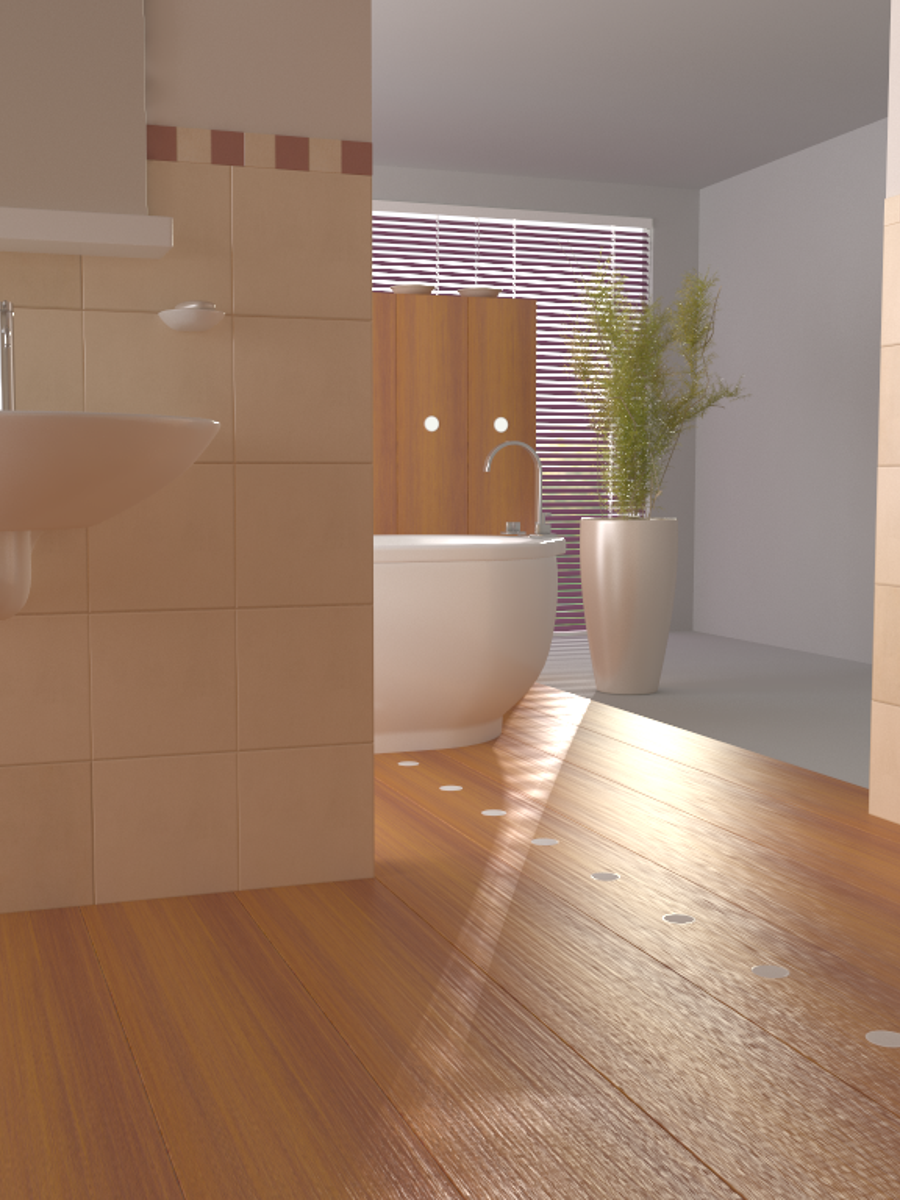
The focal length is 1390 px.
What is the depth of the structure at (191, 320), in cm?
245.2
